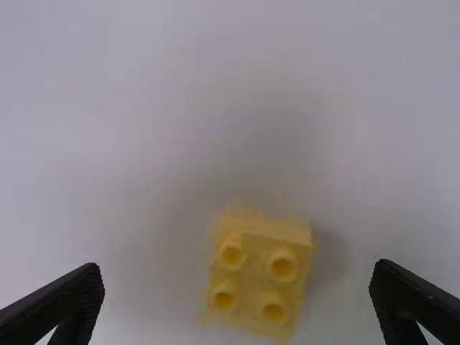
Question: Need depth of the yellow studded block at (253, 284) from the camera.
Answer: 9cm.

